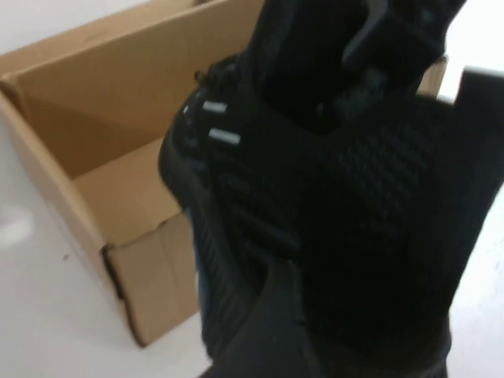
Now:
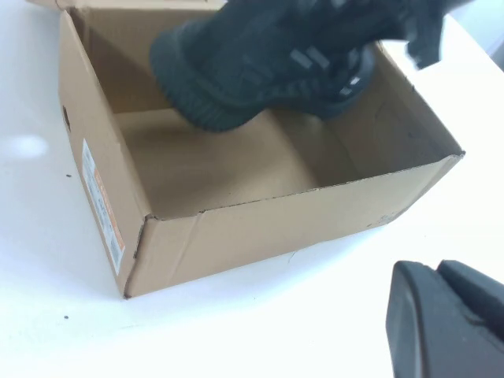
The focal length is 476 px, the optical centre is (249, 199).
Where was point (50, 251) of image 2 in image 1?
[56, 324]
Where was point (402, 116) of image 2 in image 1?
hidden
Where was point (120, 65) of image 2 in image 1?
[73, 121]
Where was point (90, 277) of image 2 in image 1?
[102, 337]
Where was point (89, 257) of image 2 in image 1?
[96, 317]
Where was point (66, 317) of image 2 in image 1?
out of view
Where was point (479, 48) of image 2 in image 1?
out of view
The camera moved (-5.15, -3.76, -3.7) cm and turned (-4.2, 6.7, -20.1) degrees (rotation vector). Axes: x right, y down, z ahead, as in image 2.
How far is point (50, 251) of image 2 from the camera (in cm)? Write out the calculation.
In image 1: (56, 324)
Lens distortion: small
With the camera's turn undone = (56, 324) rotated by (4.2, -6.7, 20.1) degrees = (-36, 207)
Shift in x = -36 − 50 = -86 px
Pixels from centre = -36 − 249 = -285 px
Depth = (focal length × move right − pixels from centre × move ahead) / shift = (476 × (-5.15) − (-285) × (-3.7)) / (-86) = (-2451.4 − 1054.5) / (-86) = -3505.9 / (-86) = 40.8 cm
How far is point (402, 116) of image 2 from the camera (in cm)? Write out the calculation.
In image 1: hidden, so can't triangulate
Depth ≈ 51.1 cm
